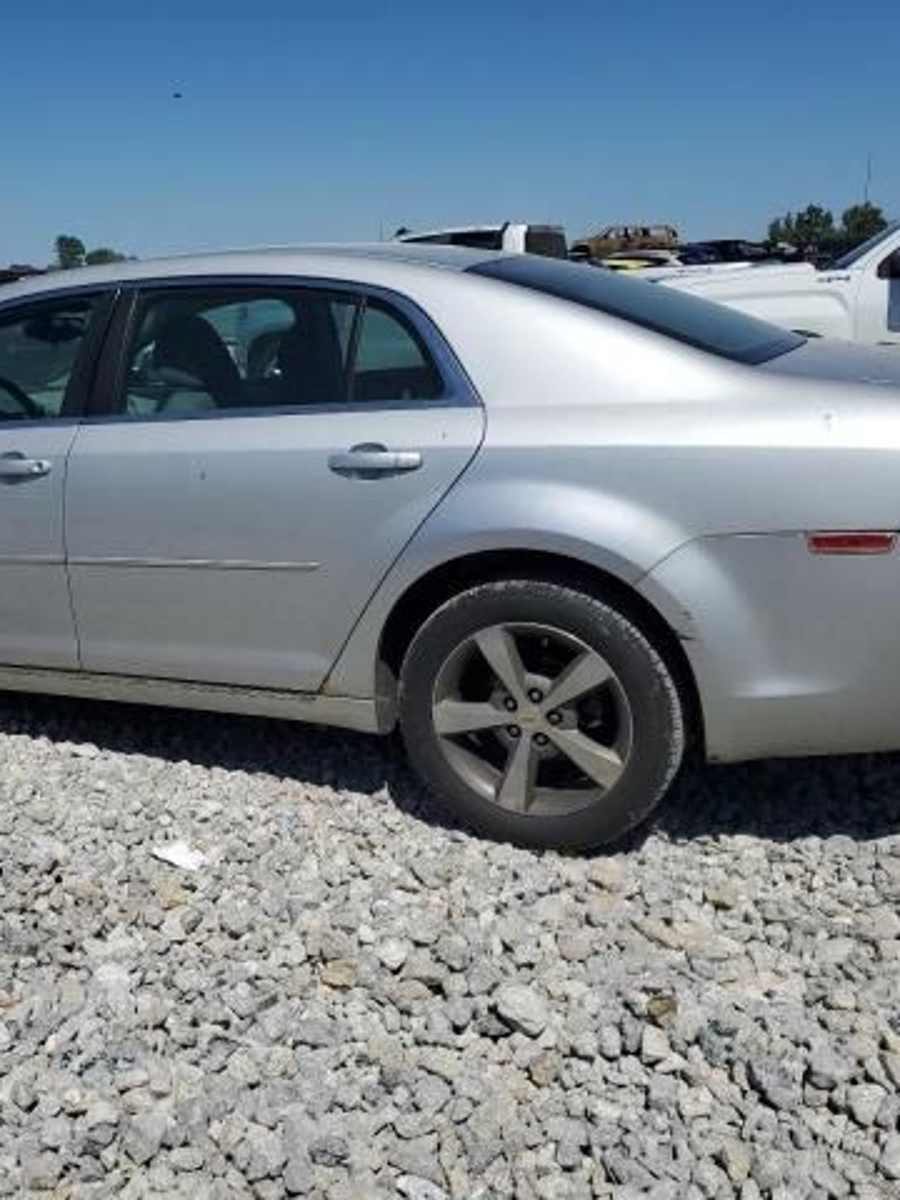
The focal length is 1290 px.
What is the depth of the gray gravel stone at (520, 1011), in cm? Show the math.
Edges: (494, 1010), (548, 1010)
True span ≈ 11.7 cm
Apparent span = 548 − 494 = 54 px
Distance = focal length × true span / apparent span = 1290 × 11.7 / 54 = 279.5 cm
